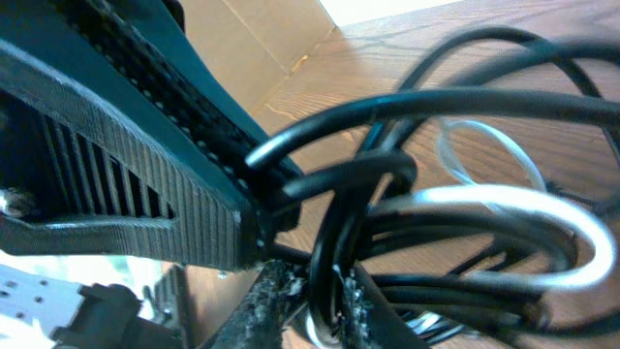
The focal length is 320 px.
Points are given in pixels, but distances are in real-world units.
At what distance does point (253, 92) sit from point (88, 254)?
91.6 cm

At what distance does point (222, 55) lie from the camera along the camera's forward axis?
87.6cm

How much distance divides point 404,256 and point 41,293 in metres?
0.394

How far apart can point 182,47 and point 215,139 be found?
3.1cm

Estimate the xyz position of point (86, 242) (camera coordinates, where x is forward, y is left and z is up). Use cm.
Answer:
(7.1, 5.0, -1.6)

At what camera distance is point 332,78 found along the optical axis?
2.442 ft

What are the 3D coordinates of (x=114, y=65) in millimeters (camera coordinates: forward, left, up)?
(60, 37, 21)

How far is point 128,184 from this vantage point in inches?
2.41

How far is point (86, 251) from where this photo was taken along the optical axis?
2.85 inches

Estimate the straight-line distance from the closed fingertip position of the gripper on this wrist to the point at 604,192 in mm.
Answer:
282

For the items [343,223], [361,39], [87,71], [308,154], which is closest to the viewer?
[87,71]

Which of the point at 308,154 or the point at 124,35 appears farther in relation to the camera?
the point at 308,154

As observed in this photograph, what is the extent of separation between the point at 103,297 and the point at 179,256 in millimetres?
410

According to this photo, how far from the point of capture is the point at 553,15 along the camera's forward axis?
15.87 inches

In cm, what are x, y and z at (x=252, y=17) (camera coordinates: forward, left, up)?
(87.8, 15.3, 43.5)

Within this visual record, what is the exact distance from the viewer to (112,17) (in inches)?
2.70

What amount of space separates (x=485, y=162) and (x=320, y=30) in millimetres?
778

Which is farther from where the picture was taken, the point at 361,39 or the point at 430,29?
the point at 361,39

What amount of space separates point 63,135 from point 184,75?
0.092ft

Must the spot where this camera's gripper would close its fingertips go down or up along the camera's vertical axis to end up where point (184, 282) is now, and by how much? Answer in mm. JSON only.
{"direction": "down", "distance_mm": 168}

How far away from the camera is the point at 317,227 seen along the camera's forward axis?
441 millimetres

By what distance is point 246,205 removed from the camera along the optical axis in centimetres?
5.2

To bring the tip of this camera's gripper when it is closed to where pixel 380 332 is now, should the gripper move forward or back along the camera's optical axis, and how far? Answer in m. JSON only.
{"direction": "back", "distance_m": 0.037}

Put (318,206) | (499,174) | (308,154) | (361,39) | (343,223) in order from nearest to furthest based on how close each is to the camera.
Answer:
1. (343,223)
2. (499,174)
3. (318,206)
4. (308,154)
5. (361,39)

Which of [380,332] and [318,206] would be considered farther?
[318,206]

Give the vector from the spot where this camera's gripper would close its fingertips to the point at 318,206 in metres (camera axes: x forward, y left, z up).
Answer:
(0.375, -0.017, -0.016)

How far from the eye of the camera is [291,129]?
6.2 cm
